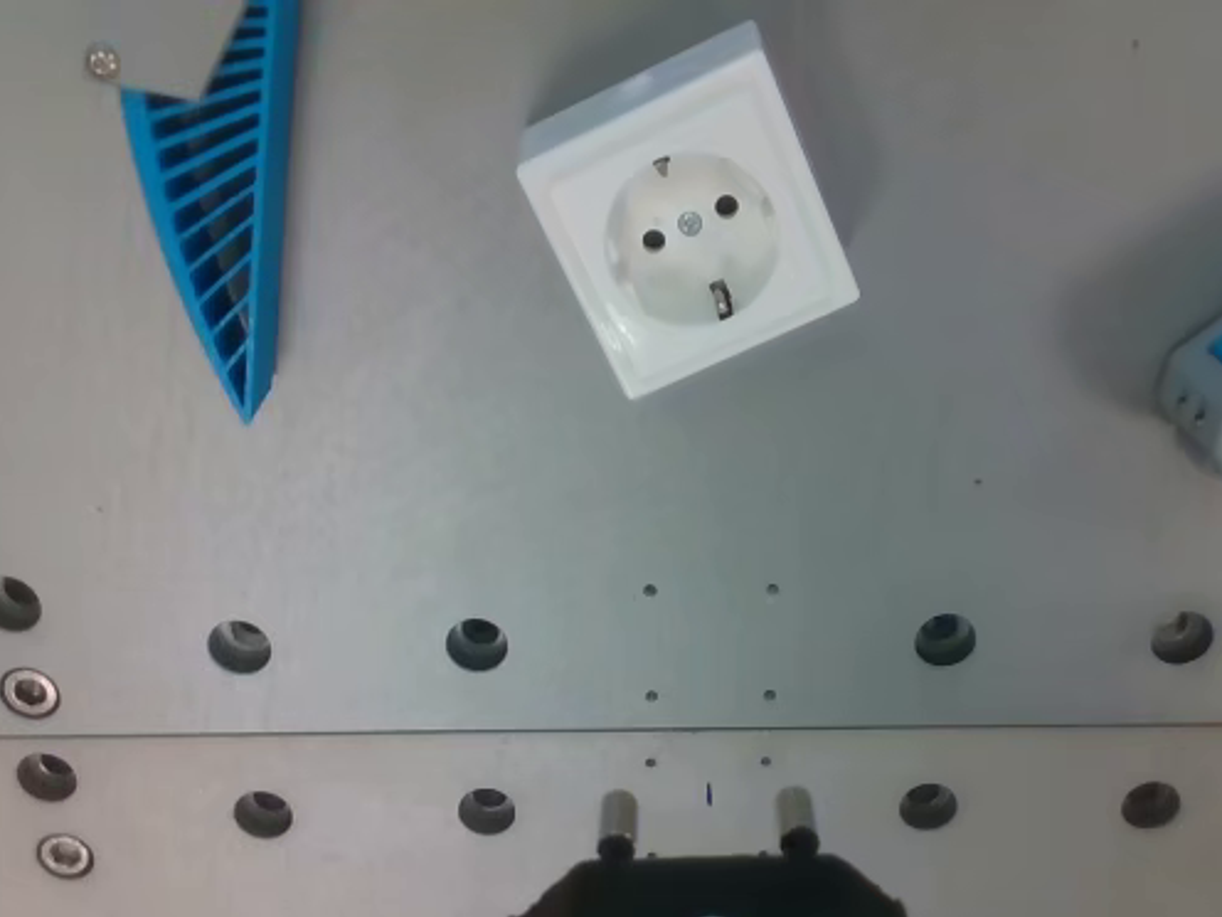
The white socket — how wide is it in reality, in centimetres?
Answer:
In reality, the white socket is 5.8 centimeters wide.
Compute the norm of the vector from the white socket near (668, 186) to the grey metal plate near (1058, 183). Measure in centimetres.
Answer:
The distance separating the white socket near (668, 186) and the grey metal plate near (1058, 183) is roughly 10.9 centimeters.
